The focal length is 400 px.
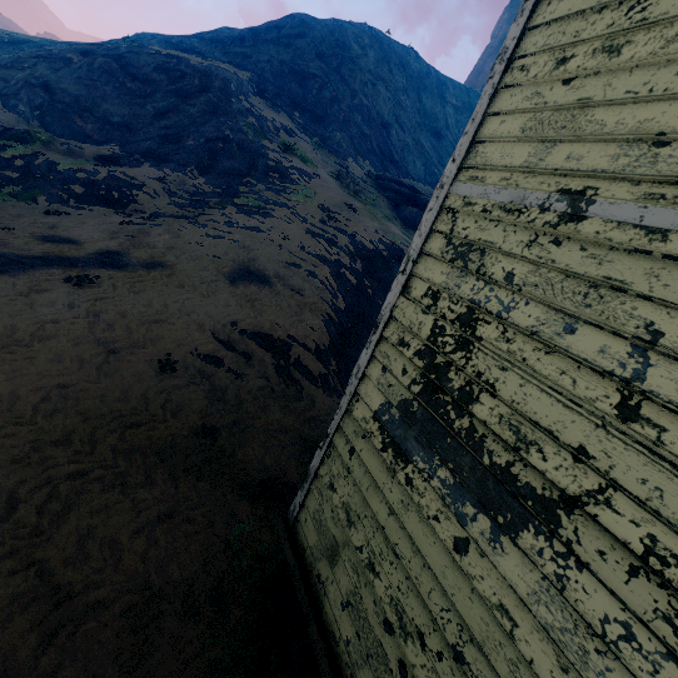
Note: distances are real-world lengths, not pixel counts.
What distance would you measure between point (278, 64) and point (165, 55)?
1137 cm

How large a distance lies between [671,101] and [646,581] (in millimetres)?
2397

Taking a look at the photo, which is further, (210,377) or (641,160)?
(210,377)

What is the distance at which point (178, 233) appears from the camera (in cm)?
1402

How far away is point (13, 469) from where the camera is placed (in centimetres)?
496

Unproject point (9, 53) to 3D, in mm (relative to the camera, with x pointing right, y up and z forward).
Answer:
(-29515, 25547, 34011)

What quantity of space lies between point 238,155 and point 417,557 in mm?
23034

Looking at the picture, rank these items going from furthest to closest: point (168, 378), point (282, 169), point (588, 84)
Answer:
point (282, 169) > point (168, 378) > point (588, 84)

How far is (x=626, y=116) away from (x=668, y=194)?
2.01ft

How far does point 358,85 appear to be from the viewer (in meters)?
37.5

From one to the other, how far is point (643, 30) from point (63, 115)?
30317 mm

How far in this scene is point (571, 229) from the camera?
254 centimetres

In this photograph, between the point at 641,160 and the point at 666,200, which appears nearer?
the point at 666,200

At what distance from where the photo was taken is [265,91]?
31307 mm

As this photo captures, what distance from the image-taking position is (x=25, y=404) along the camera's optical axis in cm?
587

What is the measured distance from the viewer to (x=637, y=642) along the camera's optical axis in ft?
6.04

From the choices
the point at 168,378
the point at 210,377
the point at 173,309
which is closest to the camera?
the point at 168,378

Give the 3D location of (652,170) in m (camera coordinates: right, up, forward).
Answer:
(1.65, 0.89, 2.22)

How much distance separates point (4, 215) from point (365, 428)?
50.5 feet

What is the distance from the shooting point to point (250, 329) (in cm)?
1031

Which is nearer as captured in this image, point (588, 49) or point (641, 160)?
point (641, 160)

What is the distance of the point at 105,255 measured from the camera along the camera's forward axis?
11.2 m

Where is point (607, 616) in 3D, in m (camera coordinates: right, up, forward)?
(1.25, -1.30, 1.95)
